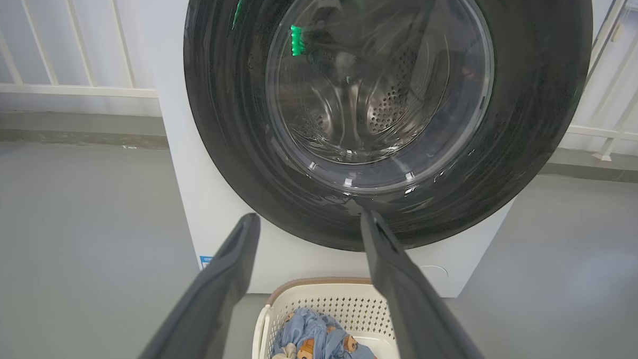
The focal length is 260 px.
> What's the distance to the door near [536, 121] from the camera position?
305 millimeters
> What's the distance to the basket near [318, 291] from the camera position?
490 millimeters
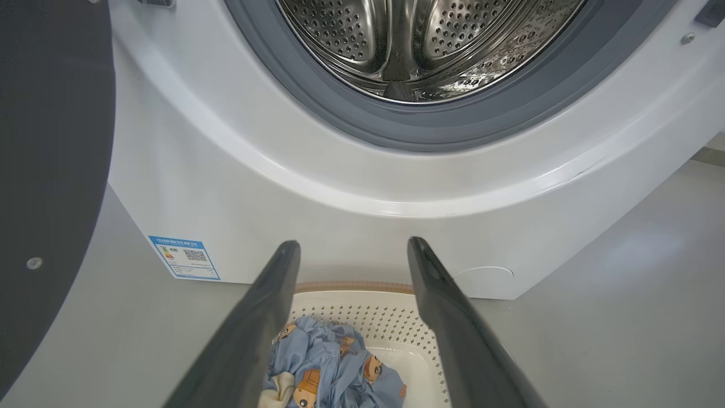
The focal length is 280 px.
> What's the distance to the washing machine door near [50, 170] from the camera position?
132 millimeters
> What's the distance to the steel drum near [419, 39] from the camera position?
487 millimeters
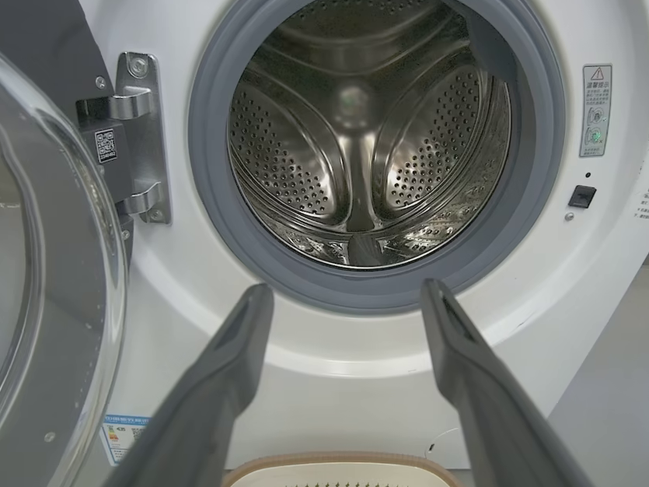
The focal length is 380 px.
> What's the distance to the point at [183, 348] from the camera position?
398 millimeters
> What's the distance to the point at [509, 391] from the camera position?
73 millimeters
